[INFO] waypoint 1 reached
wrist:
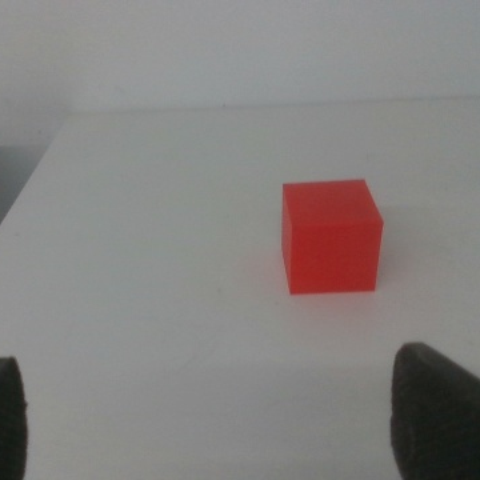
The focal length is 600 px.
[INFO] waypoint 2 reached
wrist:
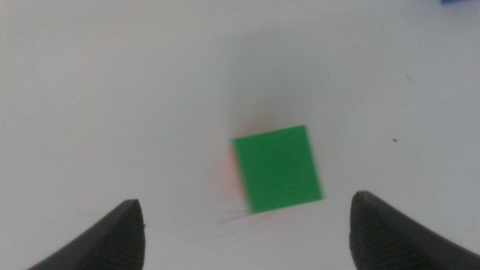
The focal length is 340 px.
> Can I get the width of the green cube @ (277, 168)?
4.6 centimeters
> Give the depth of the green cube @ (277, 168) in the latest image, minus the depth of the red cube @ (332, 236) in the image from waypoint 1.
-14.0 centimeters
